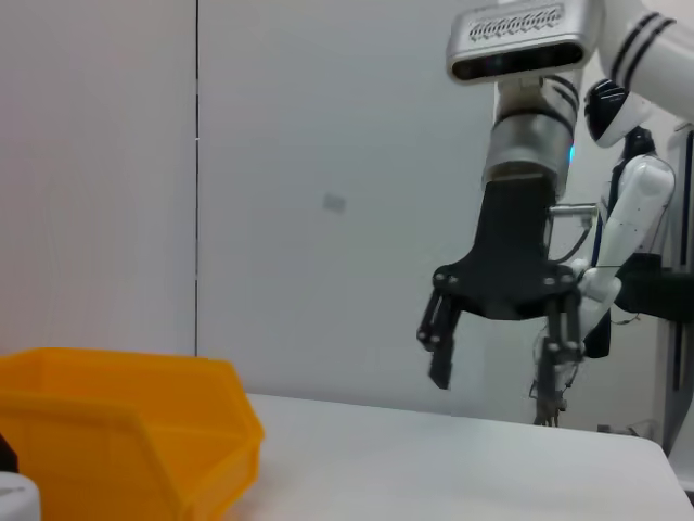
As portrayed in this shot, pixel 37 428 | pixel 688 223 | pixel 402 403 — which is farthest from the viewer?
pixel 688 223

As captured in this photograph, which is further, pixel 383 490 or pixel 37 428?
pixel 383 490

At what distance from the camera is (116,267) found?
2.508 feet

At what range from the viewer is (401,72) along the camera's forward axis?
2.769 feet

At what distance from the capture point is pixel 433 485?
0.606m

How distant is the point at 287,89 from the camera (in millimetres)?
885

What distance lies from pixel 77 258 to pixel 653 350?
207.3 centimetres

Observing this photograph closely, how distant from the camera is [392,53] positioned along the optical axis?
846 mm

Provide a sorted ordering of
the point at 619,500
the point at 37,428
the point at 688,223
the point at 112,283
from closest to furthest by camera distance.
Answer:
the point at 37,428
the point at 619,500
the point at 112,283
the point at 688,223

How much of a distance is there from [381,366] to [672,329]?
4.393 feet

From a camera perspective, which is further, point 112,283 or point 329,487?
point 112,283

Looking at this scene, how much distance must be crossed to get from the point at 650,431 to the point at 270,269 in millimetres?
1601

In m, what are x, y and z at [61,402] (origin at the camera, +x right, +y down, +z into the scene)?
(-0.185, 0.092, 0.442)

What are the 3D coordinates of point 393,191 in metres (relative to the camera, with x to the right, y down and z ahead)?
(0.069, -0.093, 0.854)

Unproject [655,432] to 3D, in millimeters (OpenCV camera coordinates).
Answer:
(928, 498, 1964)

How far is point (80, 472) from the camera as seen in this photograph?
1.471 ft

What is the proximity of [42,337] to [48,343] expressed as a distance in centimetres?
1.2

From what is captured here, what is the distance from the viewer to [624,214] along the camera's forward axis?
1745 millimetres

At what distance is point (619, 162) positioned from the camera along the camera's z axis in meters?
1.924

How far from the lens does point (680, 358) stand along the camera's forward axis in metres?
1.855

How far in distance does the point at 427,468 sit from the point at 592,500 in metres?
0.149

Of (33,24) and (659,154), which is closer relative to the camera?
(33,24)

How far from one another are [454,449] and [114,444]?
1.247ft
